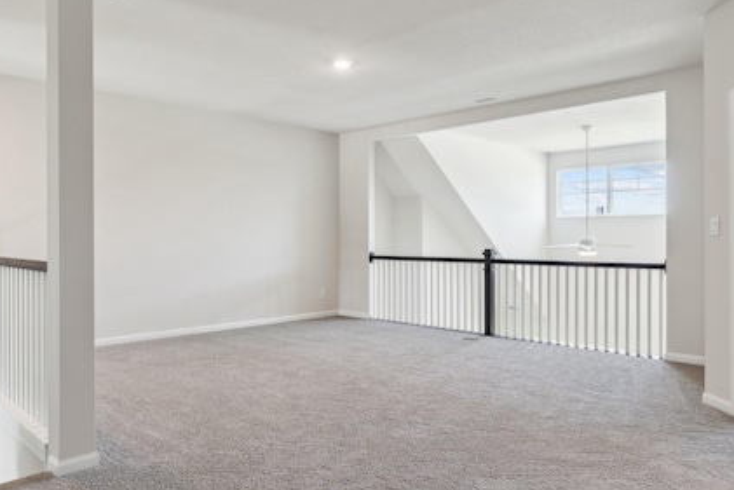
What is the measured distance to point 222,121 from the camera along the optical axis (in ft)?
20.9

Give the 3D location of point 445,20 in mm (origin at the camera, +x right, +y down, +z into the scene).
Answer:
(528, -1525, 3732)

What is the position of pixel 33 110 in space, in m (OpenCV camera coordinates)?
(-3.06, -1.24, 4.96)

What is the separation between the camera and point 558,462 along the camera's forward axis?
2786mm

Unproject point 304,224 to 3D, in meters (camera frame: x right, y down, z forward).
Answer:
(-0.83, -0.28, 7.26)

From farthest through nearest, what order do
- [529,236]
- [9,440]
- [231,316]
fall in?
[529,236] → [231,316] → [9,440]

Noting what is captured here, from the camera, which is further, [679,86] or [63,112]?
[679,86]

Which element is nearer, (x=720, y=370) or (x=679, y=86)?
(x=720, y=370)

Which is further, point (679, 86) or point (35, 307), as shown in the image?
point (679, 86)

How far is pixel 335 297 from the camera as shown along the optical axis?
7.66 metres

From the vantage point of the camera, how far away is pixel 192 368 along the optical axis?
457cm

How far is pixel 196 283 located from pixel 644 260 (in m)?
6.68

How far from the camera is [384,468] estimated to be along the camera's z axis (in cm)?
270

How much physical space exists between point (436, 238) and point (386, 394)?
5419 mm

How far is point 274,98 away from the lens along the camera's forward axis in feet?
18.8

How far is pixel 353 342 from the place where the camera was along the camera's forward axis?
5724 mm

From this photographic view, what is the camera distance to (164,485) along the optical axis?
248 centimetres

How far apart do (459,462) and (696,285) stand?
3.24 meters

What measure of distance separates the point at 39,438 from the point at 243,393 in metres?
1.39

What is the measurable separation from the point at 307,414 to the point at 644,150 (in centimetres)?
736

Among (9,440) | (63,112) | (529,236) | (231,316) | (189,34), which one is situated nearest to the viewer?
(63,112)

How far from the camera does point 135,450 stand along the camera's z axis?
2.87 meters

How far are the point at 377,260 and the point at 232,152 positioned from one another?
7.72 feet
